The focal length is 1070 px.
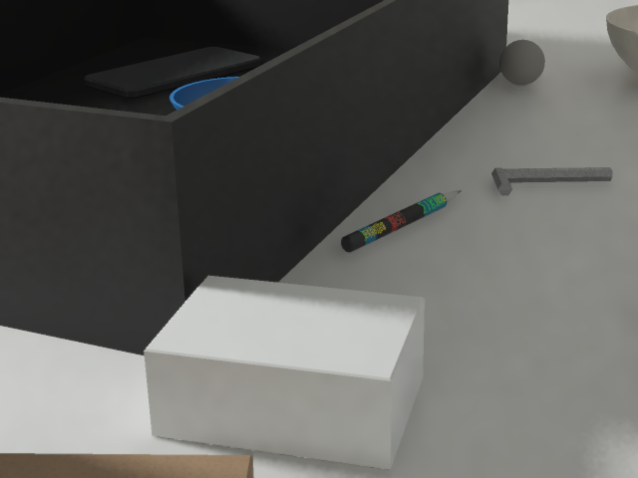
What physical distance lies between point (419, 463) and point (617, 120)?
49.8 cm

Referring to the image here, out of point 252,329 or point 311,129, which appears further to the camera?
point 311,129

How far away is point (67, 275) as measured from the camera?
0.517 metres

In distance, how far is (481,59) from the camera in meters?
0.927

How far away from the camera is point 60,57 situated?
102.0 centimetres

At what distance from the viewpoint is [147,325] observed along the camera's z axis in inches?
20.01

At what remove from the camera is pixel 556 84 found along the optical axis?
0.955 metres

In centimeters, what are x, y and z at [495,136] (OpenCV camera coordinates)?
(13.5, -7.8, 81.9)

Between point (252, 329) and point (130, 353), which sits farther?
point (130, 353)

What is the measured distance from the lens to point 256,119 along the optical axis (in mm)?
536

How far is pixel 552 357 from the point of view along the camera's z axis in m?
0.508

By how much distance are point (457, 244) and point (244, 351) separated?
23.3cm

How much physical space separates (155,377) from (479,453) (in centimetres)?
13.6

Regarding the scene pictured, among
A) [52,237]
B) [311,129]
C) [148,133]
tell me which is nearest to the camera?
[148,133]

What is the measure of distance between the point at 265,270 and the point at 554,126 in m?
0.358

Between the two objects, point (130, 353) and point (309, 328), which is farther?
point (130, 353)

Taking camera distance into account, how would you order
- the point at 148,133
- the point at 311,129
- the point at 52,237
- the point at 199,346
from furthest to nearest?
the point at 311,129
the point at 52,237
the point at 148,133
the point at 199,346

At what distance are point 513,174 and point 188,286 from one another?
30.5 cm

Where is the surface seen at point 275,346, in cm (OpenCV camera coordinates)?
(-1.8, 4.4, 43.6)

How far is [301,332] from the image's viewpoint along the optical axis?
446 millimetres

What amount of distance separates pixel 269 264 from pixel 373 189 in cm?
15.8

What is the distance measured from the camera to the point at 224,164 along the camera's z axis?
511 mm

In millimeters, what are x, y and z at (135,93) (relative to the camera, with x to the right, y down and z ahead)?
(-159, -126, 925)
